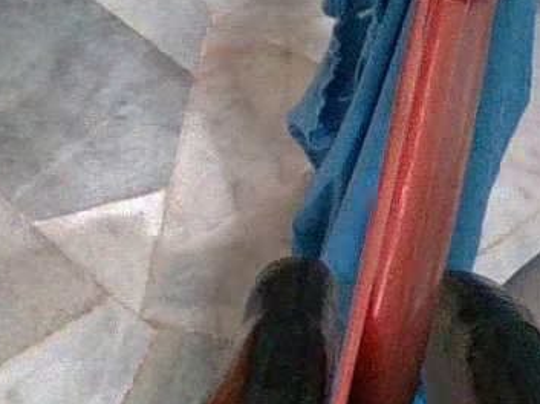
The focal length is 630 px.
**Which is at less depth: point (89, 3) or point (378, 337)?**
Point (378, 337)

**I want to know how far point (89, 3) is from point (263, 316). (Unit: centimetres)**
101.4 cm

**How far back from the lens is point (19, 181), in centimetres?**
85.7 cm

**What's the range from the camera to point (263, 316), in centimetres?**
8.3 cm

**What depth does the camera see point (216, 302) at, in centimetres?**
76.6 cm

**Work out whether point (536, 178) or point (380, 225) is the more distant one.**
Point (536, 178)

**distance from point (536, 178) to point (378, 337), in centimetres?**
86.1 cm

